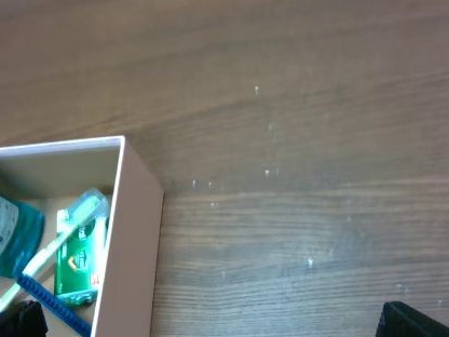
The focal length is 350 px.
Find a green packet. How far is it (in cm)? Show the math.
Location: (78, 279)
Edge pixels: (74, 306), (83, 225)
Span in the image = sqrt((83 - 74)**2 + (306 - 225)**2) = 81 px
Real span ~ 7.5 cm
Depth = focal length * real span / span in the image = 350 * 7.5 / 81 = 32.4 cm
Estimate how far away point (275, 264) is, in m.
0.316
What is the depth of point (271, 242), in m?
0.326
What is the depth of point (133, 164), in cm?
29.6
